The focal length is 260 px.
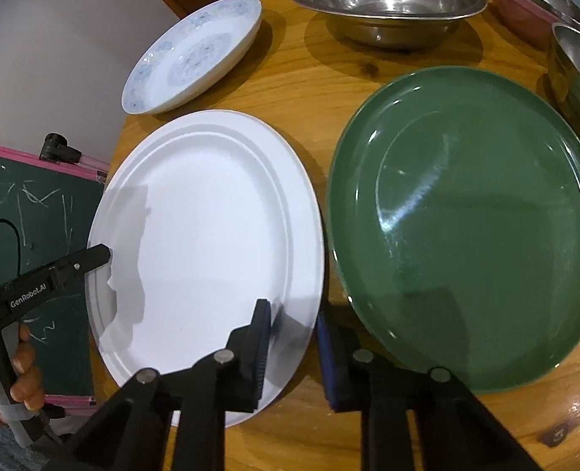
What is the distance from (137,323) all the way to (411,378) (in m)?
0.19

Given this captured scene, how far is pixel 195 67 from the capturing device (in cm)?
21.1

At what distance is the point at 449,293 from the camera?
0.10 metres

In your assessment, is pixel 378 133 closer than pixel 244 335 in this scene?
No

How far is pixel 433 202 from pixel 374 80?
0.10 meters

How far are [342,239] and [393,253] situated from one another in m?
0.03

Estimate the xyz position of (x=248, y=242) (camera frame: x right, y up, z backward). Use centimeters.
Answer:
(-2.4, -0.4, -14.6)

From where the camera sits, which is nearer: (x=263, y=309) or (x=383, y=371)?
(x=383, y=371)

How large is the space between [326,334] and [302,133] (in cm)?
12.2

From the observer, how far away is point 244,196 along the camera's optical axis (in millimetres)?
153

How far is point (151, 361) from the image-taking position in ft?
0.50

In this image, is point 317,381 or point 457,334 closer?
point 457,334

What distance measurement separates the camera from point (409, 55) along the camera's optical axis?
0.14 meters

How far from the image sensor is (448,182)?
113 millimetres

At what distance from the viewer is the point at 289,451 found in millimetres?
116

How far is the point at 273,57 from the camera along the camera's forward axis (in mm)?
184

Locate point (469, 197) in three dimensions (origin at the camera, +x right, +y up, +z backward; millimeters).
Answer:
(92, 20, -108)

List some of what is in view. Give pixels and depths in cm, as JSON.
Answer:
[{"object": "green plate", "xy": [471, 219], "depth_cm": 10.6}, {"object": "blue-patterned dish", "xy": [198, 55], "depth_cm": 21.6}, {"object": "white plate", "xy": [206, 224], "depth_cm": 16.1}]
